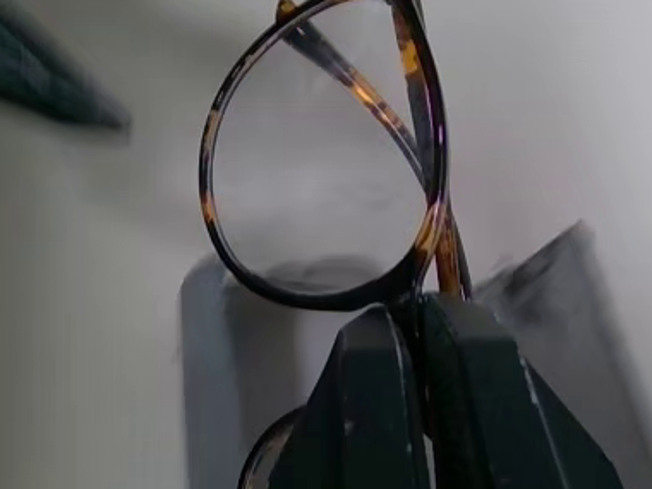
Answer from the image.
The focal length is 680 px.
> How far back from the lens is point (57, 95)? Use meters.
Around 0.153 meters.
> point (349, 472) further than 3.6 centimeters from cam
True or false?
True.
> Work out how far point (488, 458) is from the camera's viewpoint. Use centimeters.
Around 6.1 centimeters.
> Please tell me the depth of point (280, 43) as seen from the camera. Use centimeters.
Around 14.3 centimeters.
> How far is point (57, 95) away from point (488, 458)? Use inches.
Around 5.1 inches.
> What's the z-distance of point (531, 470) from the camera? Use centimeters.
Around 6.1 centimeters.
